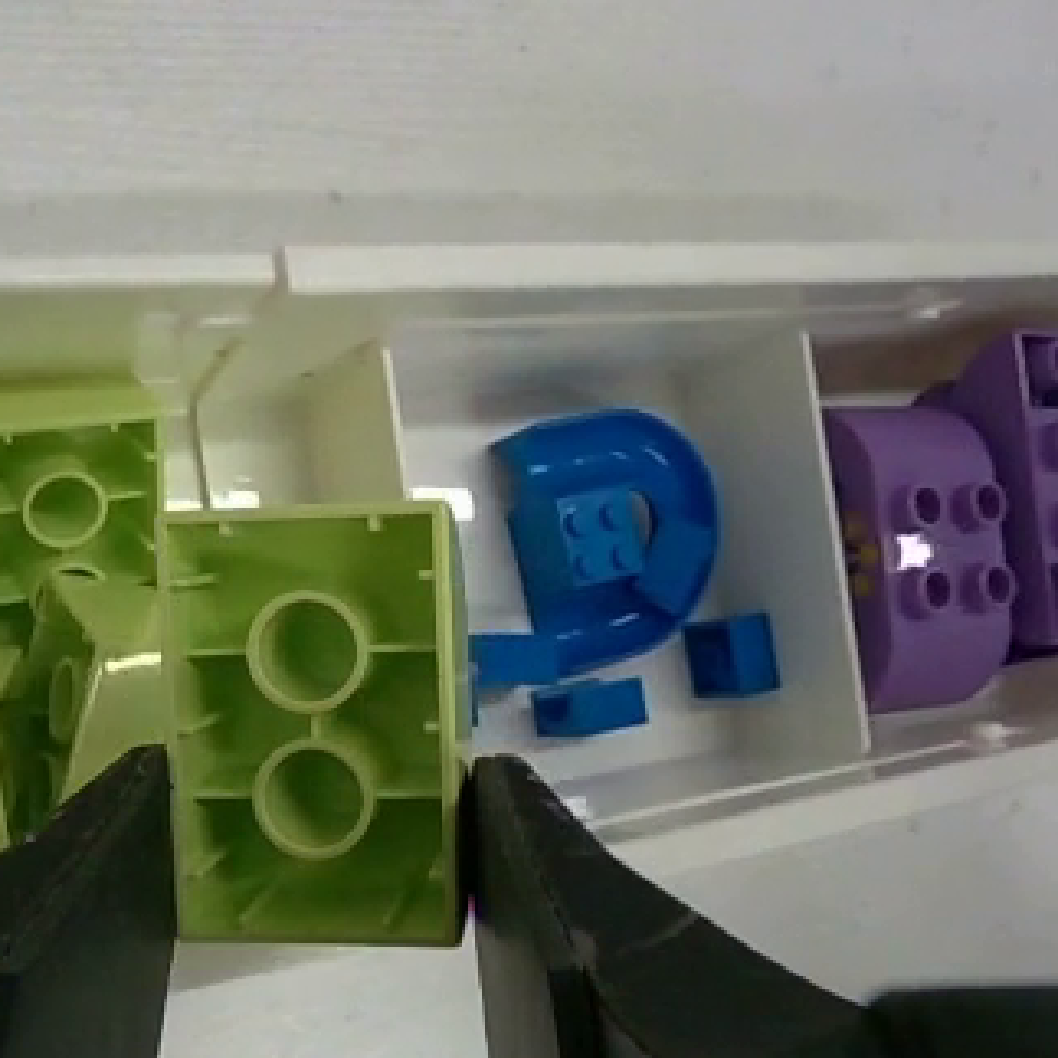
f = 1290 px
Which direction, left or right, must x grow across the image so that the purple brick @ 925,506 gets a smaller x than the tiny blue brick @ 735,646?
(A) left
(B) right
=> (A) left
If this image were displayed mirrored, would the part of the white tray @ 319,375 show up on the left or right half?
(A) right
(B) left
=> (A) right
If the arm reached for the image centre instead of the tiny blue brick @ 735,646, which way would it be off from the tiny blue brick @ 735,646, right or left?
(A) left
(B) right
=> (A) left
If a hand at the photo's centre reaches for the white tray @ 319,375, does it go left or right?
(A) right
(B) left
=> (B) left
